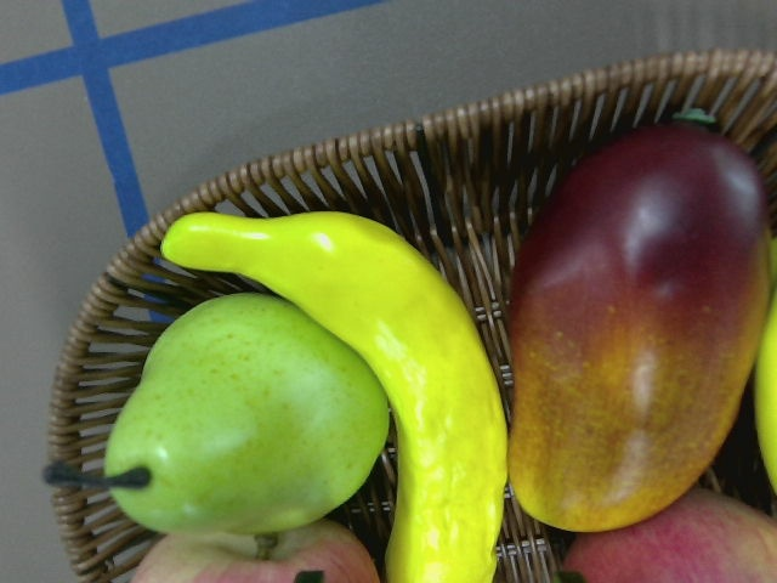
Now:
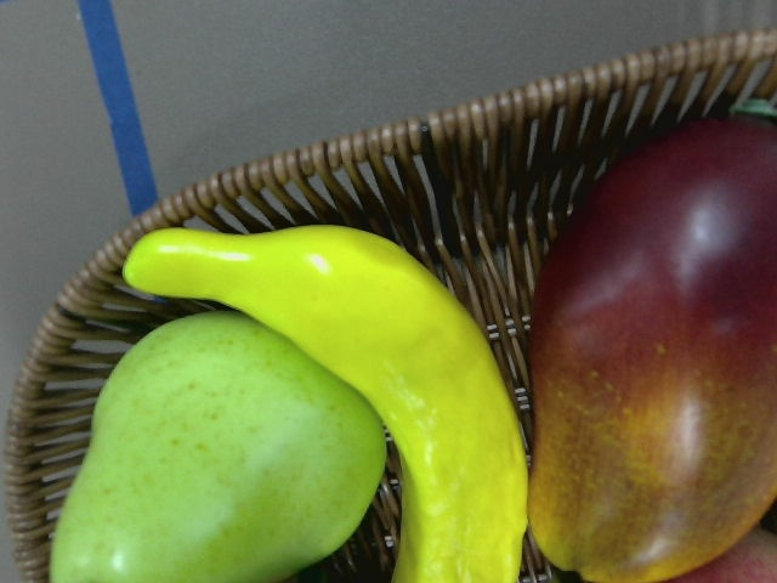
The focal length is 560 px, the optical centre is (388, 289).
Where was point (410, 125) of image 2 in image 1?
moved
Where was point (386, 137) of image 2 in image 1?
moved
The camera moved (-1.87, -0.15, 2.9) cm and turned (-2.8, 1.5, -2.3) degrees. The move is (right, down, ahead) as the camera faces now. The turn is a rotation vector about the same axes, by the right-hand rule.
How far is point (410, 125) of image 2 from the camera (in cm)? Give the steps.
Same point in image 1: it moved, so can't triangulate
Depth ≈ 12.1 cm
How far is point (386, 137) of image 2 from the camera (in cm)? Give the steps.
Same point in image 1: it moved, so can't triangulate
Depth ≈ 12.2 cm
